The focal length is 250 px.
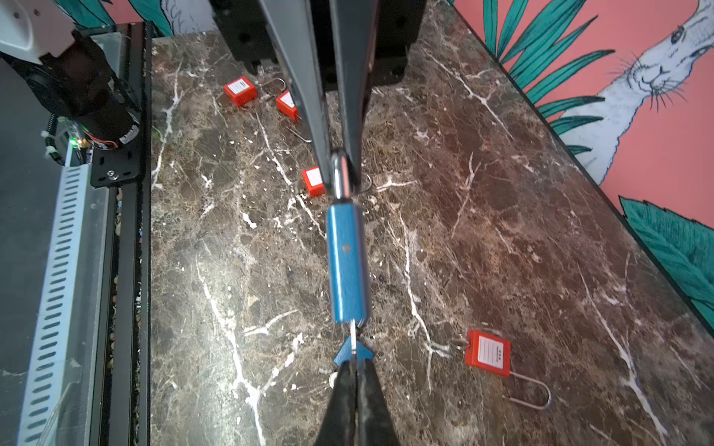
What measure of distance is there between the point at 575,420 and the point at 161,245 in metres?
0.575

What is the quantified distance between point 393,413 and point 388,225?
0.742 feet

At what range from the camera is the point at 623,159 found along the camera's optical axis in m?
0.420

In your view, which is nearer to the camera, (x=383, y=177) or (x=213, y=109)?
(x=383, y=177)

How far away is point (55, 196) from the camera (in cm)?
37.9

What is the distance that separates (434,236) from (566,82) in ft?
1.297

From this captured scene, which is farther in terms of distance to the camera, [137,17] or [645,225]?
[137,17]

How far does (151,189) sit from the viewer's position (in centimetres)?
39.5

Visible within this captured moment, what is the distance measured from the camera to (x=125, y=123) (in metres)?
0.403

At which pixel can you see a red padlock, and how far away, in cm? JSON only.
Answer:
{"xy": [487, 353], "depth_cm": 30.2}

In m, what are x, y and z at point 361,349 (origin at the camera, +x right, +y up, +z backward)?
(0.009, -0.135, -0.303)

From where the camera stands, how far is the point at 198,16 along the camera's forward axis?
0.581 m

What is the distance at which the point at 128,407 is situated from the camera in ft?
0.929

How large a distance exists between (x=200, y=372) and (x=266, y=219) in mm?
199

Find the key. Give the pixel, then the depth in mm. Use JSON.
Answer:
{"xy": [353, 351], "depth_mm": 94}

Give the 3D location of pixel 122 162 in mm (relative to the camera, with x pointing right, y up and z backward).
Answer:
(-369, 101, -400)

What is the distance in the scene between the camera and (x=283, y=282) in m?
0.346

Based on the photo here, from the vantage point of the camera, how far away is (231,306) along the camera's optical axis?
33.1 cm

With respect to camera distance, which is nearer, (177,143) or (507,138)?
(177,143)
